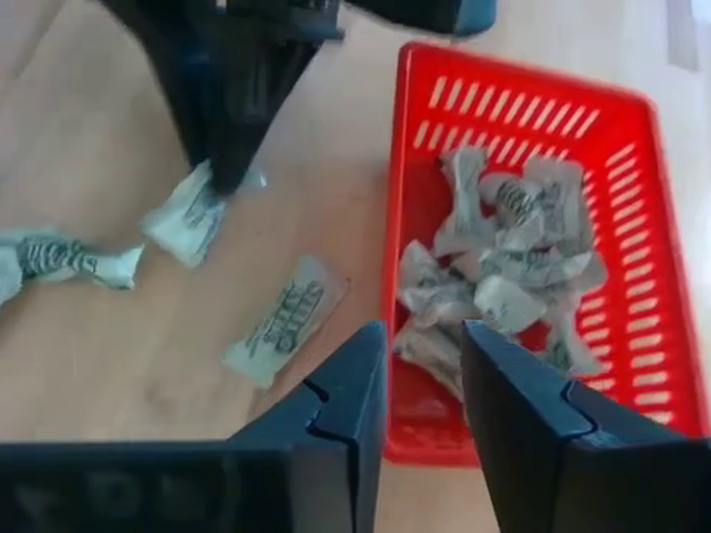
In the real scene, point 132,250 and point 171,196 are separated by 28mm, point to point.
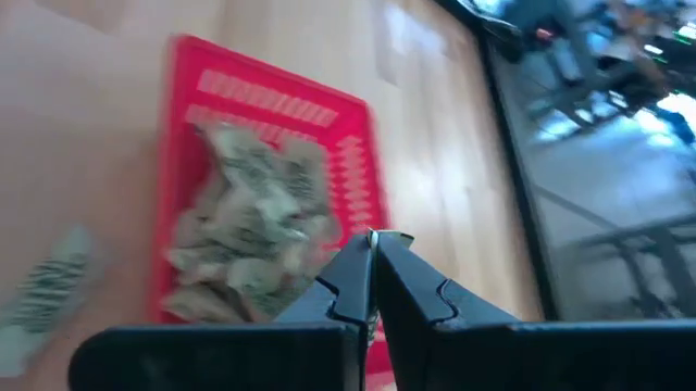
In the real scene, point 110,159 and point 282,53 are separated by 146mm, point to point.
